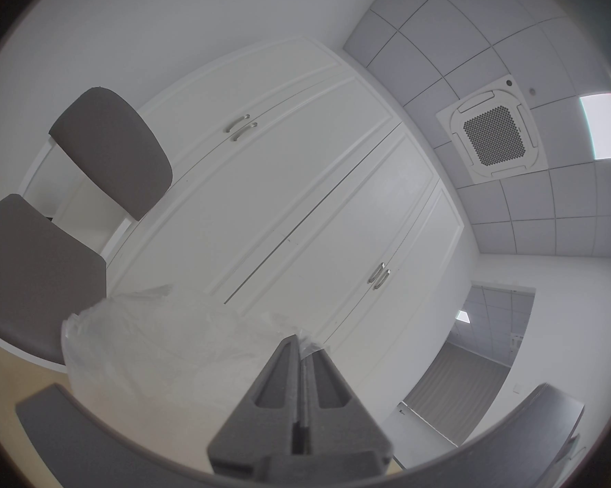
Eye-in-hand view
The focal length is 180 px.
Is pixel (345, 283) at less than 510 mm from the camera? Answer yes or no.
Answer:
No
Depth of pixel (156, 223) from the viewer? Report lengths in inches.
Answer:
18.4 in
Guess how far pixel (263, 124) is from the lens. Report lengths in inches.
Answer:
22.6 in
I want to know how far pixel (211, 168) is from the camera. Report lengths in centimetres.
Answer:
52.3 cm
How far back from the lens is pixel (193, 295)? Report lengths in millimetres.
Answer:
505 mm
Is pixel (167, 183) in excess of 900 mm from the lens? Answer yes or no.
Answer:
No
